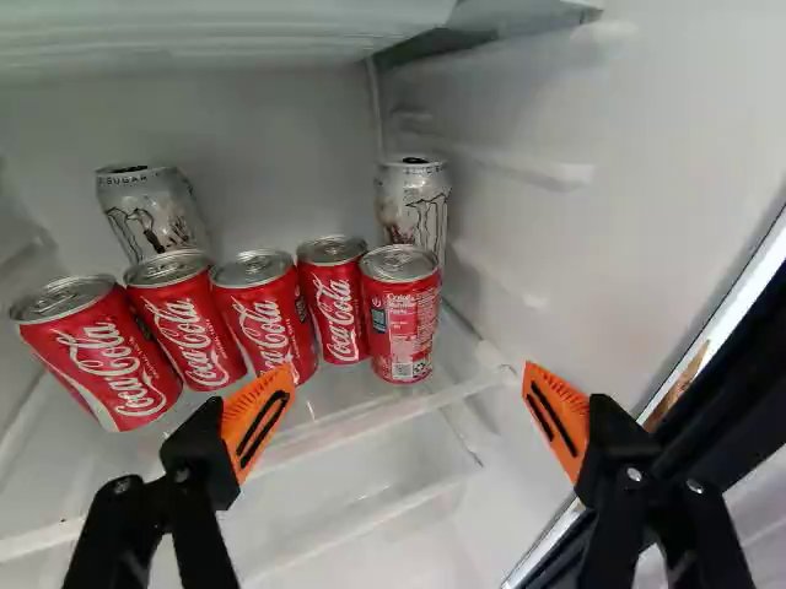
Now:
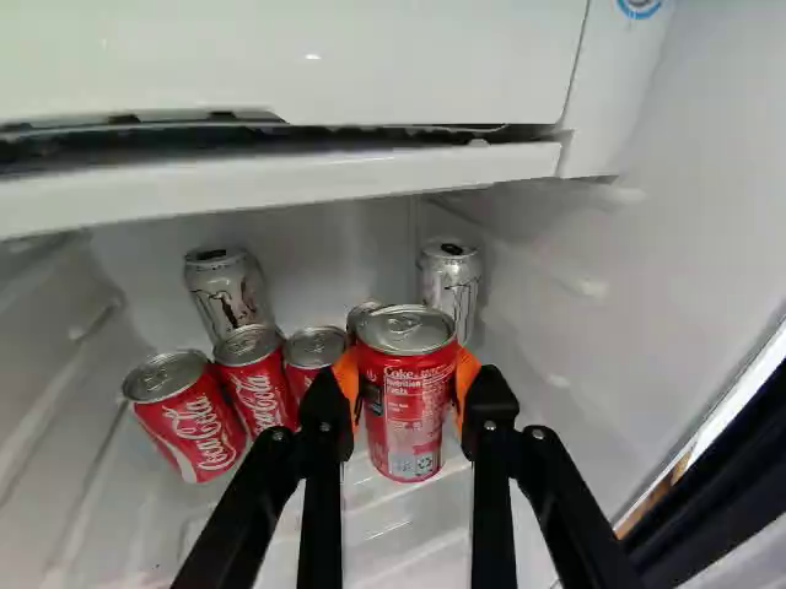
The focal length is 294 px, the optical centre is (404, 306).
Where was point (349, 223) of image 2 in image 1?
[306, 154]
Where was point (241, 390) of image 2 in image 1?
[160, 320]
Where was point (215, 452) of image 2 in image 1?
[136, 394]
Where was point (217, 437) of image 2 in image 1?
[137, 376]
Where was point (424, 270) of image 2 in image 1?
[383, 186]
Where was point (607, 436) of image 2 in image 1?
[590, 357]
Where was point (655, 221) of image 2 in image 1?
[649, 55]
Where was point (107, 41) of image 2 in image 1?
out of view
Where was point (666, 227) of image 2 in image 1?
[663, 59]
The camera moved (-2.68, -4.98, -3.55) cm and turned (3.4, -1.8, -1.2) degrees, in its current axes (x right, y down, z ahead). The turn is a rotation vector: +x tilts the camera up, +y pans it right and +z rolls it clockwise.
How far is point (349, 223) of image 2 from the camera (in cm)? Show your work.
Match in image 1: (306, 154)
Lens distortion: small
Without the rotation = (306, 154) rotated by (-3.4, 1.8, 1.2) degrees = (322, 175)
Shift in y = 175 − 223 = -48 px
Pixels from centre = 175 − 306 = -131 px
Depth = (focal length × move down − pixels from centre × move ahead) / shift = (294 × (-4.98) − (-131) × (-3.55)) / (-48) = (-1464.12 − 465.05) / (-48) = -1929.17 / (-48) = 40.2 cm
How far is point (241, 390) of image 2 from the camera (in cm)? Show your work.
Match in image 1: (160, 320)
Lens distortion: small
Without the rotation = (160, 320) rotated by (-3.4, 1.8, 1.2) degrees = (174, 332)
Shift in x = 174 − 241 = -67 px
Pixels from centre = 174 − 404 = -230 px
Depth = (focal length × move right − pixels from centre × move ahead) / shift = (294 × (-2.68) − (-230) × (-3.55)) / (-67) = (-787.92 − 816.5) / (-67) = -1604.42 / (-67) = 23.9 cm
